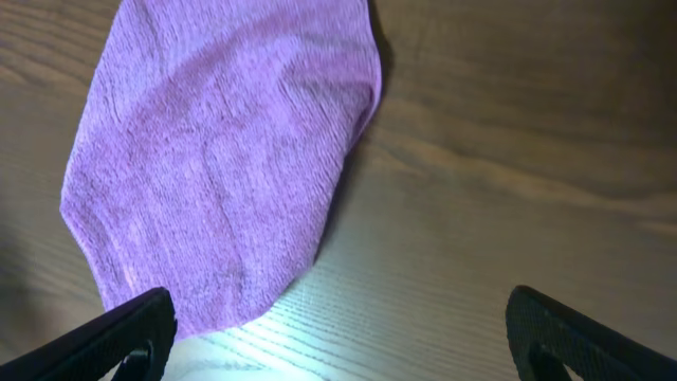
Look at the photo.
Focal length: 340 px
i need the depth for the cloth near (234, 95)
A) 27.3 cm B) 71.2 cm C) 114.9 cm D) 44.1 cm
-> A) 27.3 cm
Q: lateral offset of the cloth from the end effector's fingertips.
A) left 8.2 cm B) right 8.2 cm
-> A) left 8.2 cm
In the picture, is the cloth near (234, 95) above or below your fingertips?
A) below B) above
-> B) above
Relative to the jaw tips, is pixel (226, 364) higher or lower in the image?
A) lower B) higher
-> A) lower
